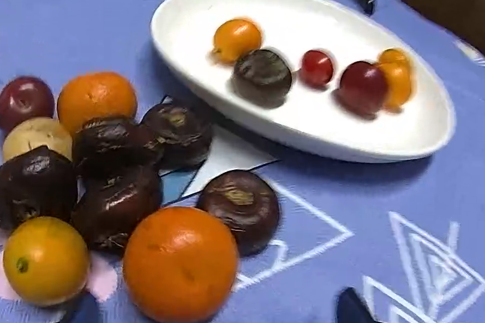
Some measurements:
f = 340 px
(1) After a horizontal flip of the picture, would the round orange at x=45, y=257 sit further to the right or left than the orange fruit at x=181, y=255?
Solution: right
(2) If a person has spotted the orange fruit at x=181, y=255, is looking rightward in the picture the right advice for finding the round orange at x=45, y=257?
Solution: no
